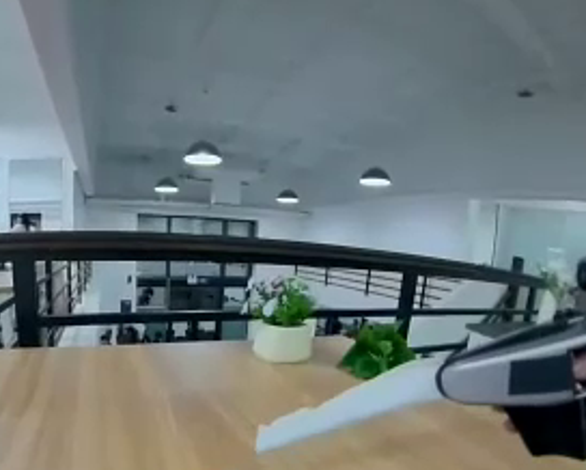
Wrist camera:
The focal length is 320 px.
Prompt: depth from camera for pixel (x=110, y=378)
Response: 1.5 feet.

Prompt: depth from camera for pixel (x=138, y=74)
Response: 12.9 feet.

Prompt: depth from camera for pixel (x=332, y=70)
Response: 14.7 feet.

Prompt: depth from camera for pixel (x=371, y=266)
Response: 4.1 feet.

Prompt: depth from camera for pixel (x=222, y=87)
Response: 15.1 feet.

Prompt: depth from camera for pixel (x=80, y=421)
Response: 1.0 feet.

